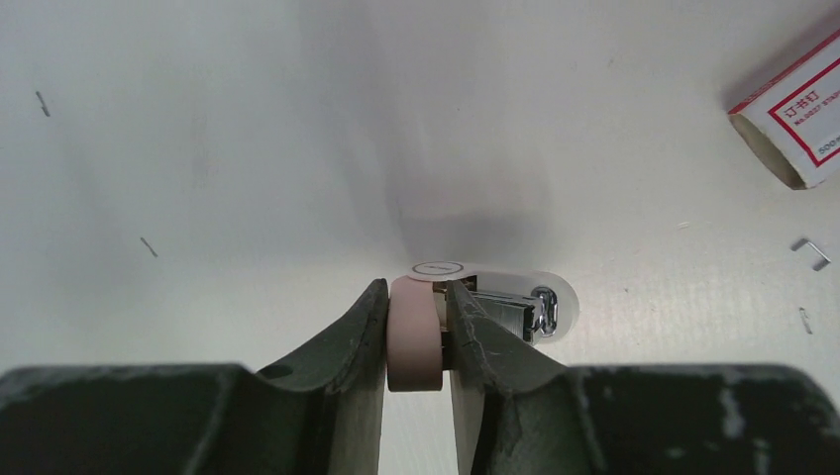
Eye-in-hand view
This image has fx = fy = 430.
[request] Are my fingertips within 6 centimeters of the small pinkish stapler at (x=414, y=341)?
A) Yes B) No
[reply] A)
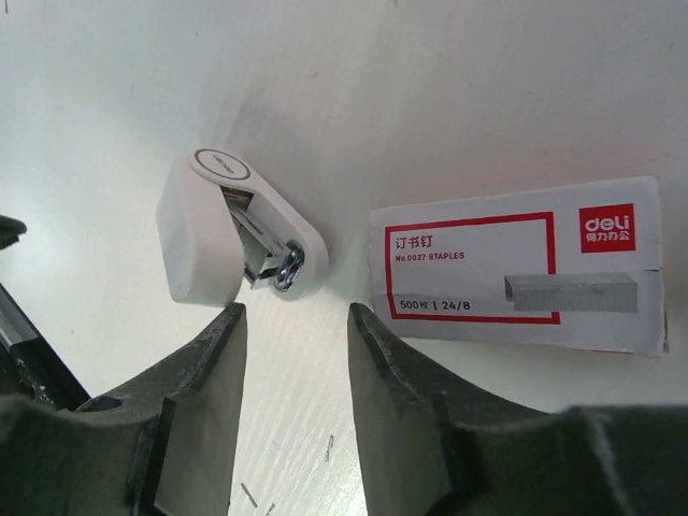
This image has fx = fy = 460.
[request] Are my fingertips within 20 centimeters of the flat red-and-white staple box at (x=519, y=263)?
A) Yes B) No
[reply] A)
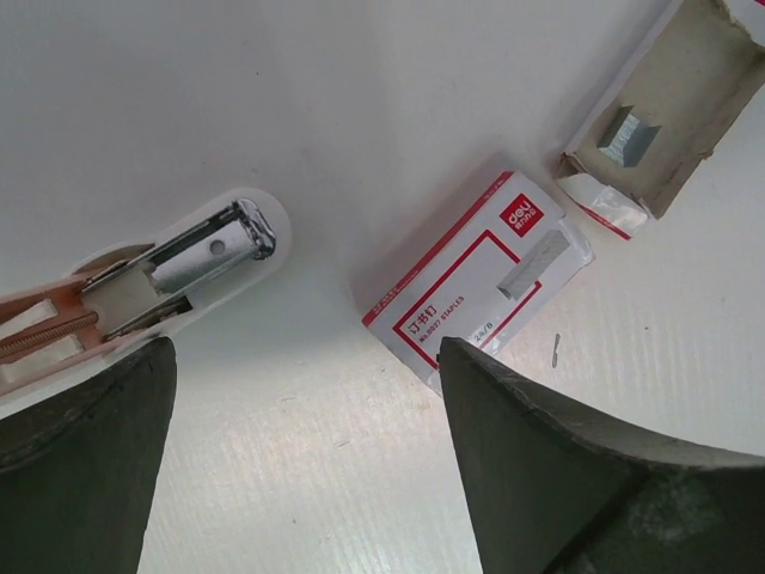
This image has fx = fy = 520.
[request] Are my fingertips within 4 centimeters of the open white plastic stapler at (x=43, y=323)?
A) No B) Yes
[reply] A)
